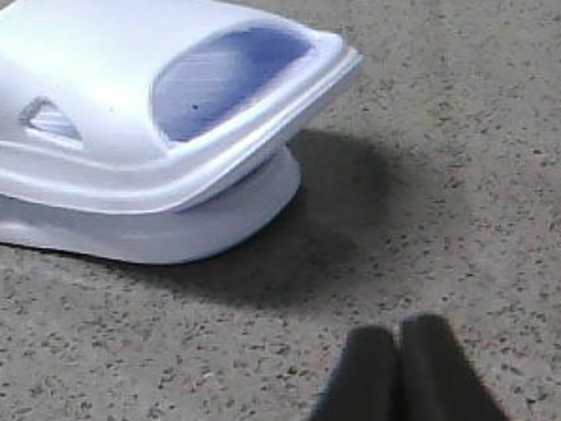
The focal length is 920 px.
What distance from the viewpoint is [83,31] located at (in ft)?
1.036

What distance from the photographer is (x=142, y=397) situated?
308 millimetres

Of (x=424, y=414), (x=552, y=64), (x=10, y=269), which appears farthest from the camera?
(x=552, y=64)

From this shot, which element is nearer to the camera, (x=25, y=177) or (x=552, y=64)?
(x=25, y=177)

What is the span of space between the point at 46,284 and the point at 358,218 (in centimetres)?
12.0

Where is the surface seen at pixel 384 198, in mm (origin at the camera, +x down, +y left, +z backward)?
(-5, -41, -359)

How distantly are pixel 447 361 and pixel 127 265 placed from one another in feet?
0.895

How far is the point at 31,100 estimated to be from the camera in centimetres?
31.9

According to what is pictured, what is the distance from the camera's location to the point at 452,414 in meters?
0.089

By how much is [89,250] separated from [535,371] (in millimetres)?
175

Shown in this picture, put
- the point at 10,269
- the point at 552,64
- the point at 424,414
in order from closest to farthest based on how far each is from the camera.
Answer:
1. the point at 424,414
2. the point at 10,269
3. the point at 552,64

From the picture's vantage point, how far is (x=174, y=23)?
315mm

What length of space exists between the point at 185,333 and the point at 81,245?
0.063 metres

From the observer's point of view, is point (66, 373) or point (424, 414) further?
point (66, 373)

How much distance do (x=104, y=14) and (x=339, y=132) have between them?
123 millimetres

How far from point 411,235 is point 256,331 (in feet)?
0.218

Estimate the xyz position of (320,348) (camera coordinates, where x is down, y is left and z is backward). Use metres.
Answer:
(0.045, -0.013, -0.304)

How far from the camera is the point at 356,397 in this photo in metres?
0.094

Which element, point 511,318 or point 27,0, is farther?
point 27,0

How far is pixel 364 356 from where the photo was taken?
10.4 cm

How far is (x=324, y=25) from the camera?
493 millimetres

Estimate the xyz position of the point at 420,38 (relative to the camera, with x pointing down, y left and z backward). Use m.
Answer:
(-0.087, -0.070, -0.458)

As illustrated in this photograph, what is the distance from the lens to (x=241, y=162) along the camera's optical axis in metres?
0.298
